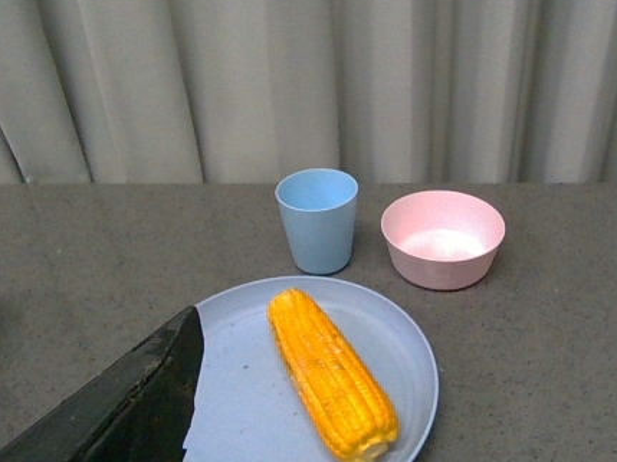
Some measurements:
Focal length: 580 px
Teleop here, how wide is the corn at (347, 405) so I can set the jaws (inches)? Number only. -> 1.8
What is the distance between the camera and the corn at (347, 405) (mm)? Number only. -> 368
